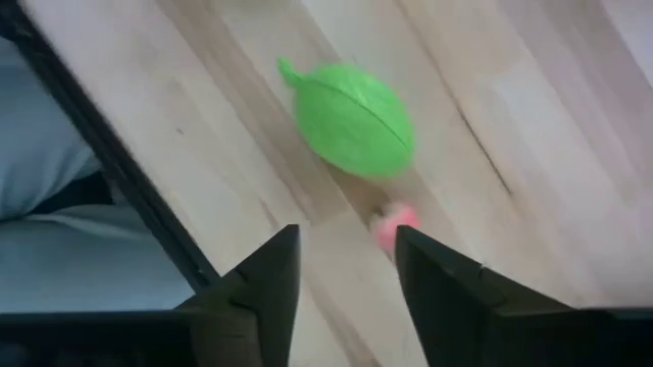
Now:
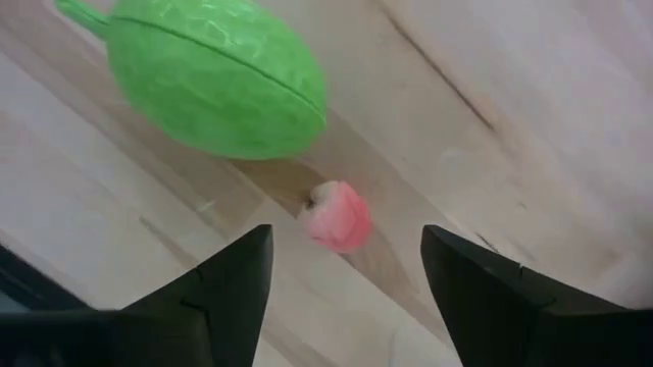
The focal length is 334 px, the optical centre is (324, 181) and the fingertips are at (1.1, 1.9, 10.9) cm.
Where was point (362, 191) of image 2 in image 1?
[418, 213]
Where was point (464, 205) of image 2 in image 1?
[480, 238]
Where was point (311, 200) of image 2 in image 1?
[382, 212]
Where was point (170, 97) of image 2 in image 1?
[334, 132]
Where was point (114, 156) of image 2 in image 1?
[259, 158]
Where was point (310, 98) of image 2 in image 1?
[408, 148]
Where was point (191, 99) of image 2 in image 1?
[346, 135]
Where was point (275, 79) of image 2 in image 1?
[395, 133]
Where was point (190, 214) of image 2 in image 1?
[291, 202]
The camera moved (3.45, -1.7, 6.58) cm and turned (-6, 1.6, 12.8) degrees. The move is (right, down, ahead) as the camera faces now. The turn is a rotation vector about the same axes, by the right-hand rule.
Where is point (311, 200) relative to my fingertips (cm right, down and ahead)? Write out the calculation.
Match in image 1: (382, 212)
Lens distortion: small
Without the rotation = (382, 212) rotated by (6, -1.6, -12.8) degrees = (374, 165)
Parallax in x = 374 - 311 = 63 px
Pixels from centre = 374 - 324 = 50 px
Depth = (focal length * move right - pixels from centre * move ahead) / parallax = (334 * 3.45 - 50 * 6.58) / 63 = (1152.3 - 329) / 63 = 823.3 / 63 = 13.1 cm
Right of the camera = (x - centre x) * depth / focal length = (311 - 324) * 13.1 / 334 = -0.5 cm
Down from the camera = (y - centre y) * depth / focal length = (200 - 181) * 13.1 / 334 = 0.7 cm
Offset = (right, down, depth) - fingertips = (-0.5, 0.7, 13.1) - (1.1, 1.9, 10.9) = (-1.6, -1.2, 2.2) cm
Would closing now pinch that exact spot? no
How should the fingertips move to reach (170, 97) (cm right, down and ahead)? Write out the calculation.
Match in image 1: (334, 132)
Lens distortion: small
Without the rotation = (334, 132) rotated by (6, -1.6, -12.8) degrees = (310, 96)
Parallax in x = 310 - 170 = 140 px
Pixels from centre = 310 - 324 = -14 px
Depth = (focal length * move right - pixels from centre * move ahead) / parallax = (334 * 3.45 - (-14) * 6.58) / 140 = (1152.3 - (-92.12)) / 140 = 1244.42 / 140 = 8.9 cm
Right of the camera = (x - centre x) * depth / focal length = (170 - 324) * 8.9 / 334 = -4.1 cm
Down from the camera = (y - centre y) * depth / focal length = (97 - 181) * 8.9 / 334 = -2.2 cm
Offset = (right, down, depth) - fingertips = (-4.1, -2.2, 8.9) - (1.1, 1.9, 10.9) = (-5.2, -4.1, -2.0) cm
Would closing now pinch that exact spot? no
